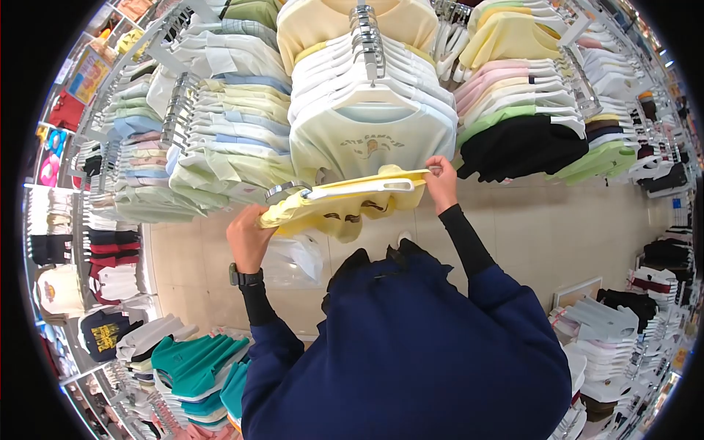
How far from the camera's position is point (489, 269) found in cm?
40.9

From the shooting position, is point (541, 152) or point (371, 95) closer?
point (371, 95)

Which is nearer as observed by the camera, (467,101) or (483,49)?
(483,49)

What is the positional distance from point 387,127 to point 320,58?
257mm

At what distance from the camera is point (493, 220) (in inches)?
59.26

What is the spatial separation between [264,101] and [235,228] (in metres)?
0.39

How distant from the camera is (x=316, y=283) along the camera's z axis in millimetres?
509

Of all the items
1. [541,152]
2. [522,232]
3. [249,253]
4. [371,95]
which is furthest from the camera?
[522,232]

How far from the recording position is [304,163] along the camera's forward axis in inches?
25.80

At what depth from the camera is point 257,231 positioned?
357 millimetres

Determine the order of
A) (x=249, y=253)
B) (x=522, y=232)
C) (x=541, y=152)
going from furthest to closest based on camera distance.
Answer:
1. (x=522, y=232)
2. (x=541, y=152)
3. (x=249, y=253)

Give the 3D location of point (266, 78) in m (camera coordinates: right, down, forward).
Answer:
(-0.298, -0.438, 0.500)

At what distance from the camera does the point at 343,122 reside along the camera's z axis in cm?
49.1

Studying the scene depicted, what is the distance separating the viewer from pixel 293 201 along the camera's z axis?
1.044ft

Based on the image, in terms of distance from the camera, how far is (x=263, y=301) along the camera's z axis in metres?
0.39

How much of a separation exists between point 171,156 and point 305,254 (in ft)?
1.78

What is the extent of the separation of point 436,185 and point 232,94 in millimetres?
584

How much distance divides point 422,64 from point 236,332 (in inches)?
65.88

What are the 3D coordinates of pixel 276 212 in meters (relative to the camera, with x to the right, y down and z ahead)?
(-0.152, -0.026, 0.351)

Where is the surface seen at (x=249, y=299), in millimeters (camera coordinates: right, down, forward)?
(-231, 138, 375)

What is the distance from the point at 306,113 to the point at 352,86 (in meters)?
0.13

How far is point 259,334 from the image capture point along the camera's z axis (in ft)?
1.25

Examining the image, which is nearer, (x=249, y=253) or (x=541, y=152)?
(x=249, y=253)
